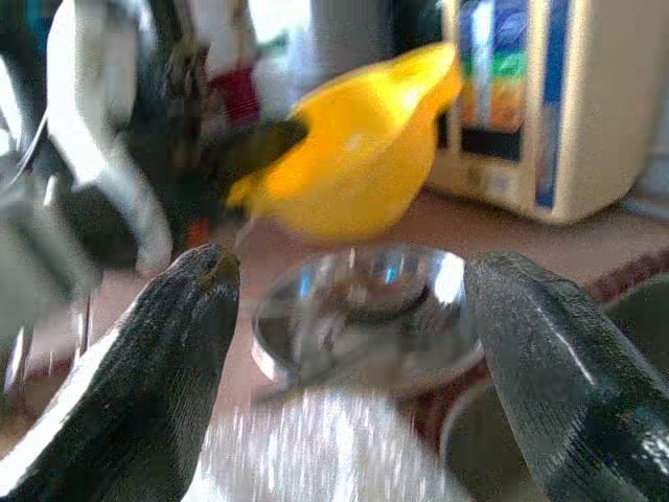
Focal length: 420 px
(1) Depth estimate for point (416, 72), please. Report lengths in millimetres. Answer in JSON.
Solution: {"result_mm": 245}
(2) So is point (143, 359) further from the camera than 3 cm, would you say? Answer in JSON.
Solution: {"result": true}
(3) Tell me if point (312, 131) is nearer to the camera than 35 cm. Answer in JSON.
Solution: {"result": true}
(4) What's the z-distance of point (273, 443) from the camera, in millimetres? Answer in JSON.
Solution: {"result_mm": 187}
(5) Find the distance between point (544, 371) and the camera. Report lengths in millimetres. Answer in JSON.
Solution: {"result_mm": 67}
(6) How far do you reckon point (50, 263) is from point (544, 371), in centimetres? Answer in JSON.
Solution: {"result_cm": 19.6}
